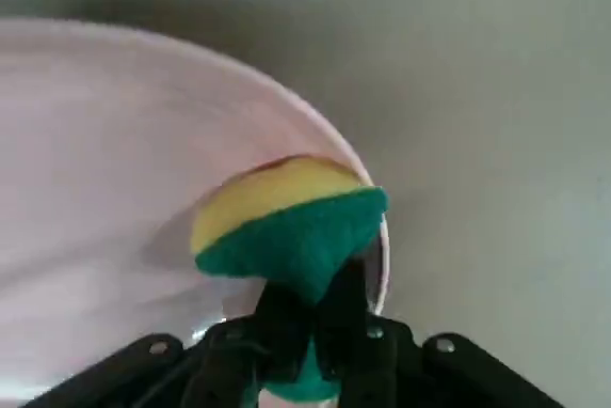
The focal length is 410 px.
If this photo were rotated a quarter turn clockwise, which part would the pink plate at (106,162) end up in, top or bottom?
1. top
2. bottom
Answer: 1. top
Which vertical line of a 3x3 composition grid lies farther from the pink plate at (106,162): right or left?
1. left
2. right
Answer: 2. right
